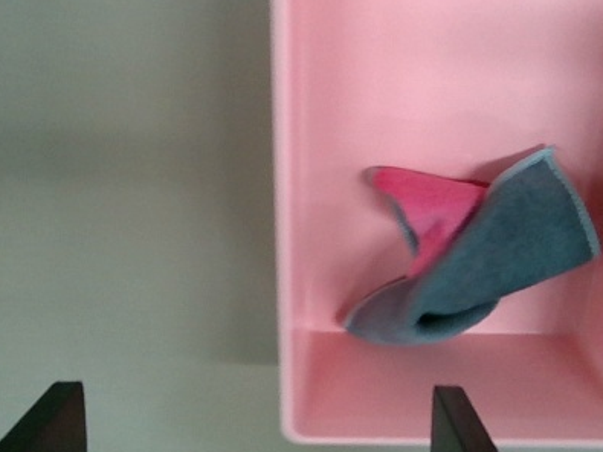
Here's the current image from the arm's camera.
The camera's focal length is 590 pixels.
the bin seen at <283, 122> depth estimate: 0.286 metres
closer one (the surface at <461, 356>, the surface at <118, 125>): The surface at <118, 125>
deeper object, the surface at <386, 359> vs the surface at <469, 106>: The surface at <386, 359>
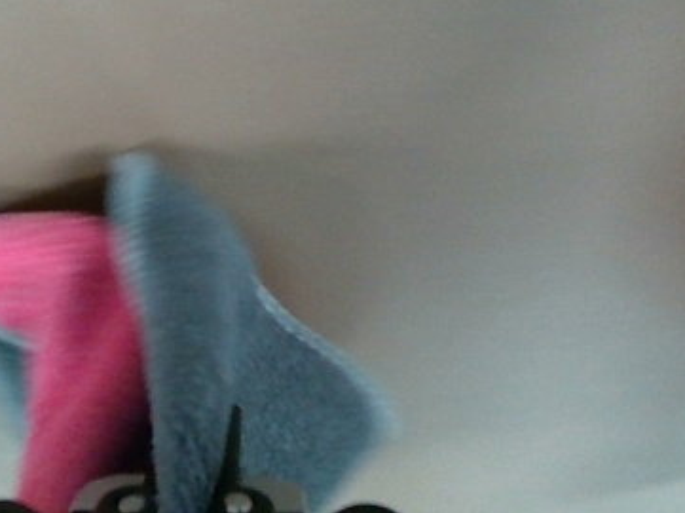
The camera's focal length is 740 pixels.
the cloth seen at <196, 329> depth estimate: 0.135 metres
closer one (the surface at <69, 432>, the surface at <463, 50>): The surface at <69, 432>
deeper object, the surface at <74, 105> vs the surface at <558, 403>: The surface at <558, 403>
